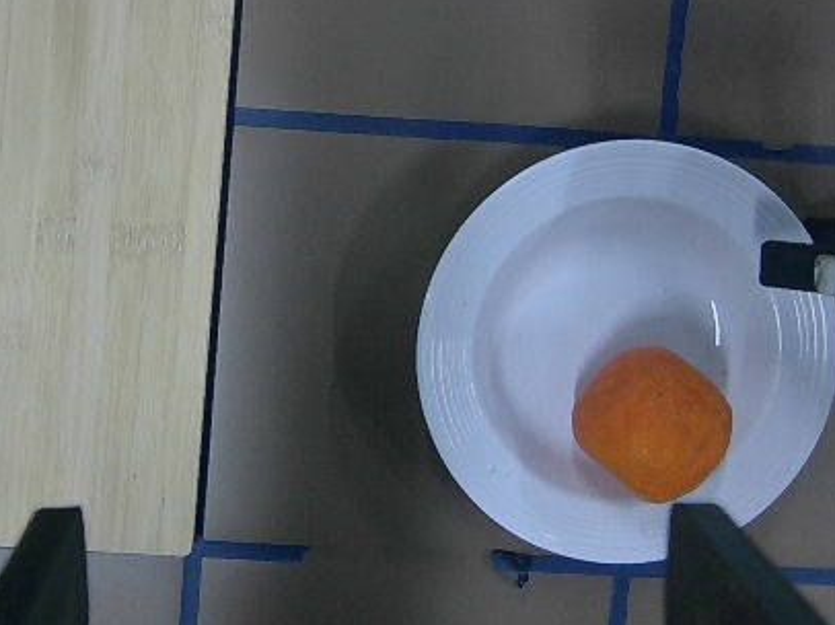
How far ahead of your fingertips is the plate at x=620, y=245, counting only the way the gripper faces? 36 centimetres.
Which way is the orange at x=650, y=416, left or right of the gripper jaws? Right.
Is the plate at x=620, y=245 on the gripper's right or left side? Right.
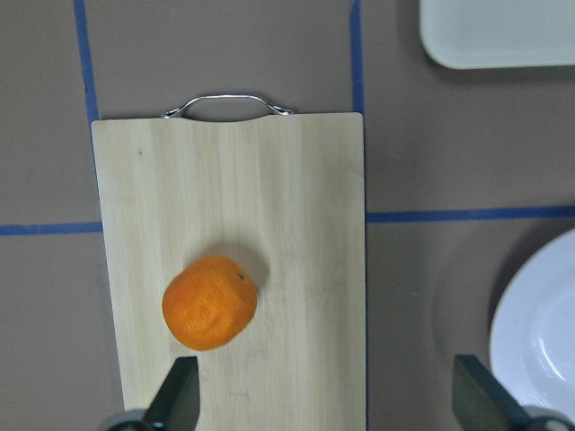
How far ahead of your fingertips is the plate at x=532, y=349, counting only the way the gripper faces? 22 centimetres.
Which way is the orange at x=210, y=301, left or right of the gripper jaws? Left.
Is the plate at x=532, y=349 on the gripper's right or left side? Right.
